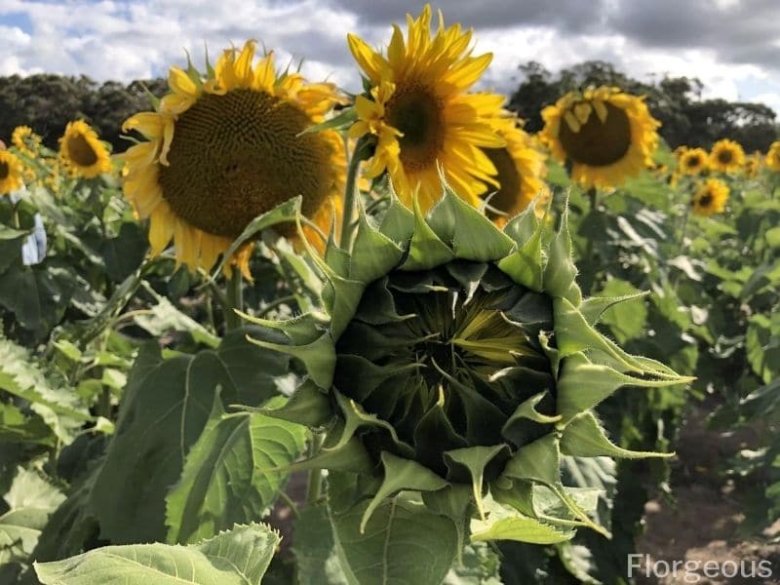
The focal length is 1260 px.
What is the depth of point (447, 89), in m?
1.198
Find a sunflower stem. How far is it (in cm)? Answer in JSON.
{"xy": [352, 190], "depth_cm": 114.1}
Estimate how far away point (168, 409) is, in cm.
108.5
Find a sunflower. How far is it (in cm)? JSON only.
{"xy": [231, 156], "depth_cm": 120.5}
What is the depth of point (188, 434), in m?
1.070
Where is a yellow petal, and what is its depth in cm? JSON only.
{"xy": [367, 58], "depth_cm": 116.0}
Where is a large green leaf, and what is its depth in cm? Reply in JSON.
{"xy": [173, 429], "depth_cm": 107.1}
